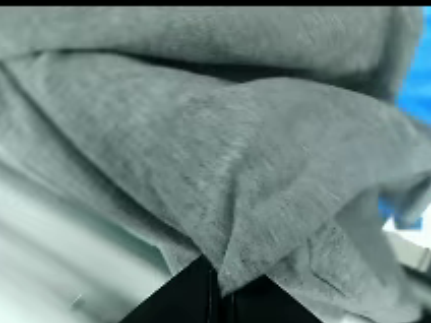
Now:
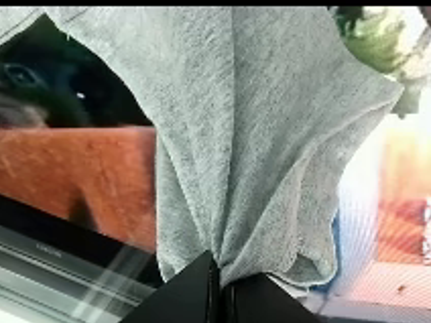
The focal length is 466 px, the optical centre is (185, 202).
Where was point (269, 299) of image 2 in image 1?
on the gripper
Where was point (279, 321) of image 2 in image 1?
on the gripper
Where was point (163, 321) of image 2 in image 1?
on the gripper
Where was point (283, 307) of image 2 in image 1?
on the gripper
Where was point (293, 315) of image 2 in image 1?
on the gripper
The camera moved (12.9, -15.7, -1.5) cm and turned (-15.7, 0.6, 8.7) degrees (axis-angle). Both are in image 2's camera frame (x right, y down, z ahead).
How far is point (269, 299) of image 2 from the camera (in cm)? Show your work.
In image 1: it moves with the camera, so can't triangulate
Depth by eye ≈ 12.6 cm
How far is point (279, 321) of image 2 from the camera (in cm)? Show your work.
In image 1: it moves with the camera, so can't triangulate
Depth by eye ≈ 11.4 cm
